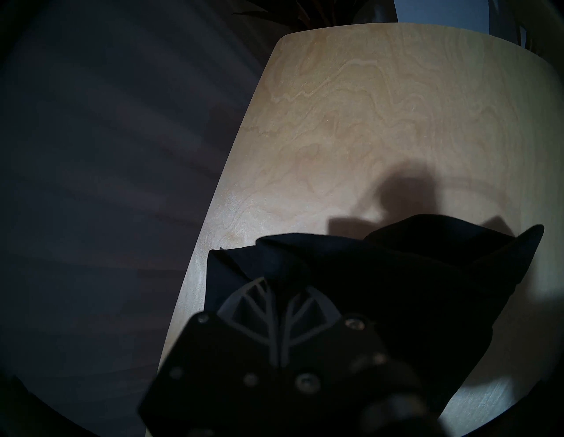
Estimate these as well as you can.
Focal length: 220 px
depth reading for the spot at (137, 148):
0.635 meters
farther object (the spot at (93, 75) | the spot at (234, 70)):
the spot at (234, 70)
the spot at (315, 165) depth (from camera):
0.231 meters
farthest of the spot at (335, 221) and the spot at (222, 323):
the spot at (335, 221)
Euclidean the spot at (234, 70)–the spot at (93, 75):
0.537 meters
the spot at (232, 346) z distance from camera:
0.063 meters
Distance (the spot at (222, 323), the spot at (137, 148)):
0.752 meters
